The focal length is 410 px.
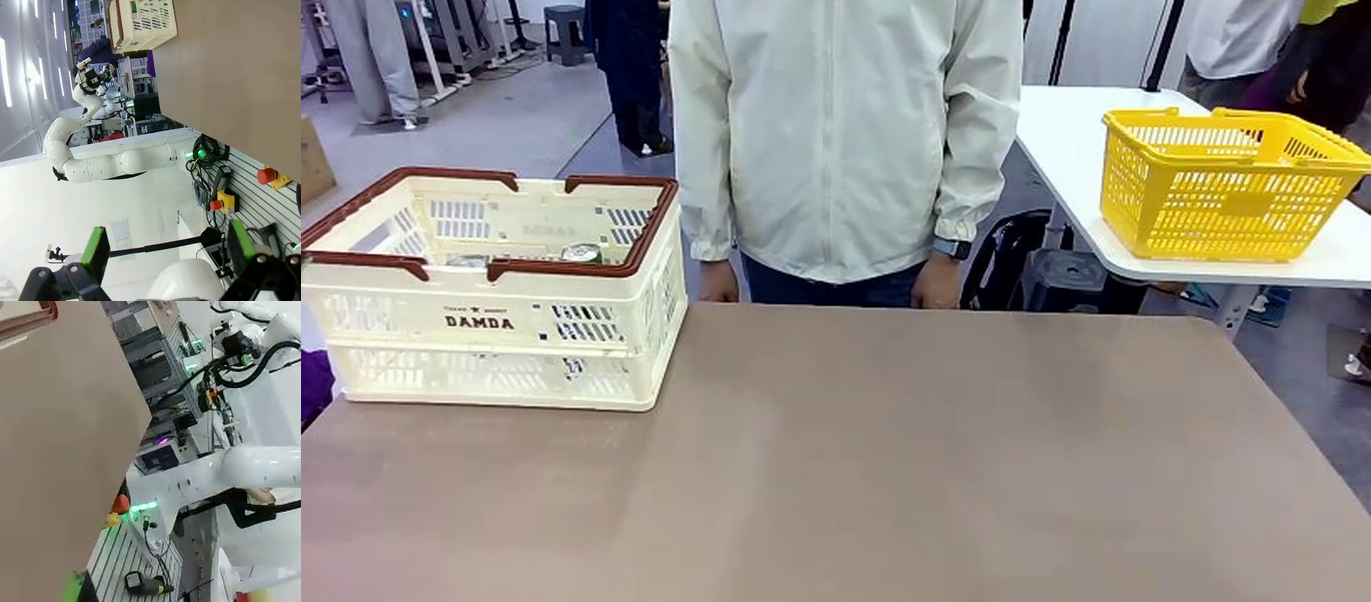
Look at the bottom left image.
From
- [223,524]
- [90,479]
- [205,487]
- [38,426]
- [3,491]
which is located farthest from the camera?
[223,524]

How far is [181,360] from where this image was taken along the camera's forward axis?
7.984ft

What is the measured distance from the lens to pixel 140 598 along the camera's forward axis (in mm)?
1031

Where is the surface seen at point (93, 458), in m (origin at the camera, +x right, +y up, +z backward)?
(-0.107, -0.013, -0.767)

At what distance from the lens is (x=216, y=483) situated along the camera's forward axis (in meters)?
1.09

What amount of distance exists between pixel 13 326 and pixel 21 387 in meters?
0.35

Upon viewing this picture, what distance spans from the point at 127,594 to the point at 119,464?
340mm

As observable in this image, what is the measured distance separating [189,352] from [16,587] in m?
2.27

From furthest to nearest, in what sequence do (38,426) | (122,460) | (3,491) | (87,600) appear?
(122,460) > (38,426) > (3,491) > (87,600)

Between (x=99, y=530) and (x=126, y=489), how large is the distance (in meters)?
0.41

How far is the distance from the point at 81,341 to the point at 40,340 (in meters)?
0.18

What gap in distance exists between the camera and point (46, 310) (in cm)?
33.8

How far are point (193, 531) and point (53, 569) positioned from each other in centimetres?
364.7

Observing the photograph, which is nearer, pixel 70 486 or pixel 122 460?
pixel 70 486

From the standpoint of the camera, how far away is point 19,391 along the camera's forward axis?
606mm

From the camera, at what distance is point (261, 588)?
139.0 centimetres

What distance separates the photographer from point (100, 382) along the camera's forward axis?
896 mm

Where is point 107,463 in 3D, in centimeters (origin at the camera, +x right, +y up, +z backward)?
(-8.7, -2.3, -82.0)

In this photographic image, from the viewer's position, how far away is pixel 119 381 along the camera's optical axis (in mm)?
1019

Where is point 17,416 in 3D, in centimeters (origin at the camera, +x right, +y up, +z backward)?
(-19.5, 5.0, -58.5)

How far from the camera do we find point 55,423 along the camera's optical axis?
68.0 centimetres

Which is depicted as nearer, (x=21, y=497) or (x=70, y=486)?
(x=21, y=497)

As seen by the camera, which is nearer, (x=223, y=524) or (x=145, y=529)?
(x=145, y=529)
